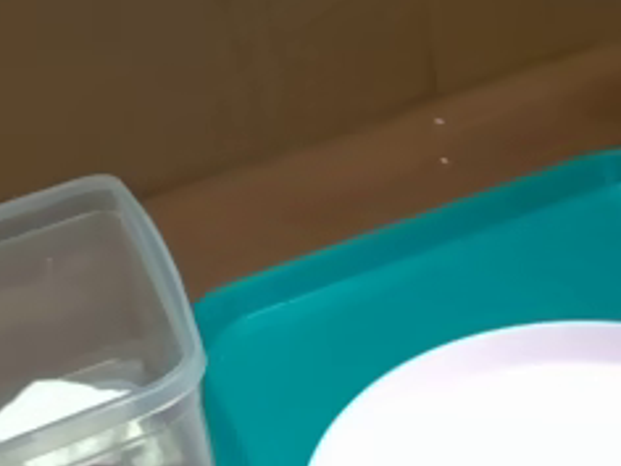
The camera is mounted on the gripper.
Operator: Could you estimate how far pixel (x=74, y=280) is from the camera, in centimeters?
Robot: 39.4
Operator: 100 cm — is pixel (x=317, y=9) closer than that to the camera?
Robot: yes
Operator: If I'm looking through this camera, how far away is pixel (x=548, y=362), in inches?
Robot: 14.2
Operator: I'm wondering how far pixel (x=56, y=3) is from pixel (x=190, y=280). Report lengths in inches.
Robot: 8.1
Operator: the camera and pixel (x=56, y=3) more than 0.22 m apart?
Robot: yes
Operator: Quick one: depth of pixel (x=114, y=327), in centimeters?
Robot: 41.3
